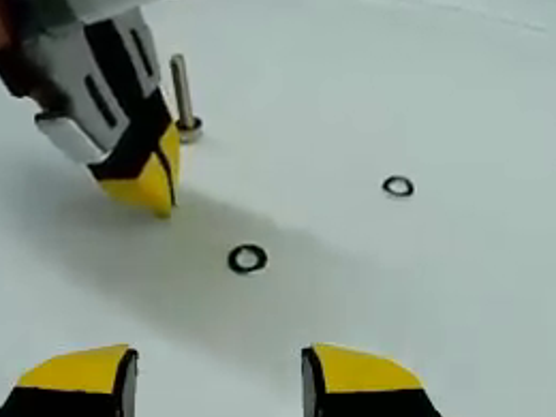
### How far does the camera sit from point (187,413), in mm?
roughly 172mm

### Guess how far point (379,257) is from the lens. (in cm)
roughly 23.2cm

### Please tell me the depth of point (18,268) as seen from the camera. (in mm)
roughly 221mm

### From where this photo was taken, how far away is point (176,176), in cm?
roughly 25.1cm

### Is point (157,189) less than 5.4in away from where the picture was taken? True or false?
false

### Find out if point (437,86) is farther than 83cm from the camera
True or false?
false

